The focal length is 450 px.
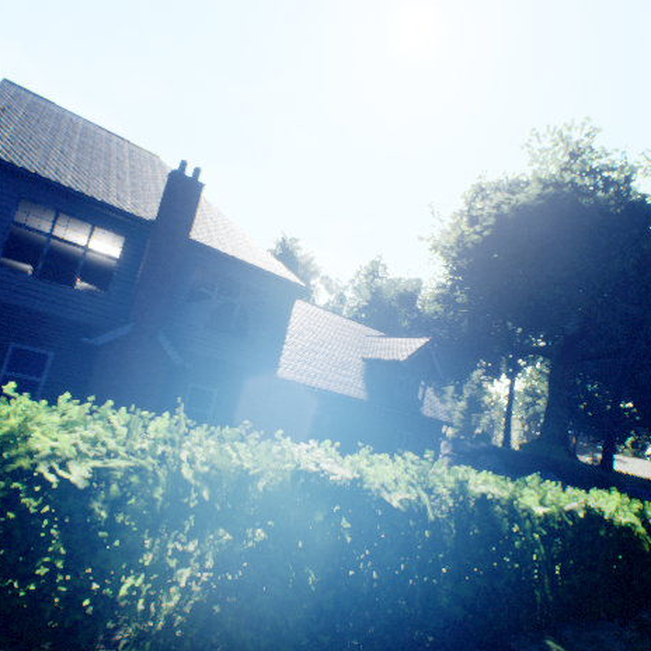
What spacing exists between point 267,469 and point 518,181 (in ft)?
156

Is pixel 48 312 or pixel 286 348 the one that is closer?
pixel 48 312

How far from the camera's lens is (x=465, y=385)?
74.0 metres

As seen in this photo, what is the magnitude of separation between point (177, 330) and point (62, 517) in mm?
10705

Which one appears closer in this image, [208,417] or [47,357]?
[47,357]

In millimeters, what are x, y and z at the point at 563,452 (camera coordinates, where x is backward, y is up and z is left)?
(-35136, -9747, -18135)

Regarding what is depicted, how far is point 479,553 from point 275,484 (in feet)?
11.9

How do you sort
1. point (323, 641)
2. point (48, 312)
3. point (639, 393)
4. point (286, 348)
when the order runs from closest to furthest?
1. point (323, 641)
2. point (48, 312)
3. point (286, 348)
4. point (639, 393)

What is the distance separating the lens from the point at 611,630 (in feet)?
29.2

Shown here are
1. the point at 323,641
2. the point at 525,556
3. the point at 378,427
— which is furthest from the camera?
the point at 378,427

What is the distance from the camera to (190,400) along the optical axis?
14549 mm

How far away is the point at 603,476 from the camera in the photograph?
28930mm

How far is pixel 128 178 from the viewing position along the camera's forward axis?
14.9 metres

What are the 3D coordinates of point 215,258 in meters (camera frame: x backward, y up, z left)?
(-14.85, 2.21, 3.70)

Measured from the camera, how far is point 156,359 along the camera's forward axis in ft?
42.8

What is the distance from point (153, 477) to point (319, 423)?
14.1 m

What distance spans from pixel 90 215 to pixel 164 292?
2944 mm

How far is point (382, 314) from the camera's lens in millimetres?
74527

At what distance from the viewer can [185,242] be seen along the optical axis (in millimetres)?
13614

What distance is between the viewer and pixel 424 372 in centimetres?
2201

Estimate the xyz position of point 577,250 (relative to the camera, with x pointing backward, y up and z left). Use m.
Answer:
(-35.08, 5.70, -19.12)

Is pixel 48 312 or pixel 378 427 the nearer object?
pixel 48 312

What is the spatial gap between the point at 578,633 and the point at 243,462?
7653 millimetres
